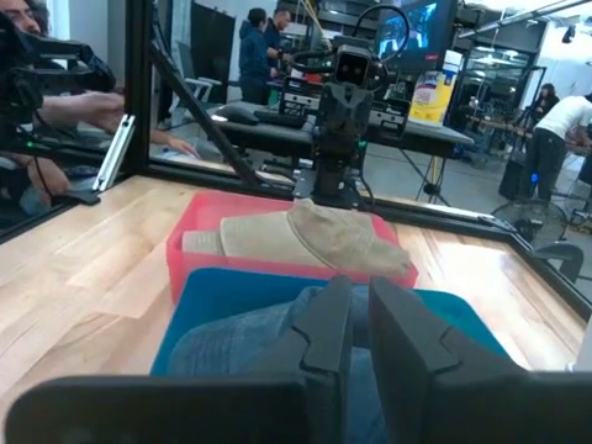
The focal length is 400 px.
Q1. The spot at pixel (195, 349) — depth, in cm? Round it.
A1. Around 28 cm.

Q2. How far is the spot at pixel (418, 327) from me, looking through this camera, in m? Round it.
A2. Roughly 0.07 m.

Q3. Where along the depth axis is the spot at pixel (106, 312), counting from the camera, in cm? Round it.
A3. The spot at pixel (106, 312) sits about 39 cm away.

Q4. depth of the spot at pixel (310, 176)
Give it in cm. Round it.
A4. Approximately 83 cm.

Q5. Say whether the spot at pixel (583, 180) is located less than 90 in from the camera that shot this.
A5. No

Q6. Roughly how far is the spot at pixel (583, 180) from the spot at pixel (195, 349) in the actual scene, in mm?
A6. They're about 4675 mm apart.

